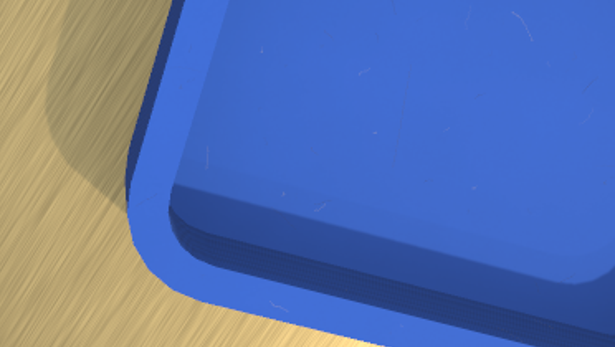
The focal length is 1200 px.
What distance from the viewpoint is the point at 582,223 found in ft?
0.822

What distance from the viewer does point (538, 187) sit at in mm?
247

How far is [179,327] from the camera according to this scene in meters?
0.247

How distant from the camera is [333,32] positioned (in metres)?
0.230

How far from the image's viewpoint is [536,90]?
0.240 metres

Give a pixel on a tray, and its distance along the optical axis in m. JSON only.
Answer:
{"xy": [493, 103], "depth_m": 0.239}

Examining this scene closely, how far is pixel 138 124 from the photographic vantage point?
22.8 centimetres
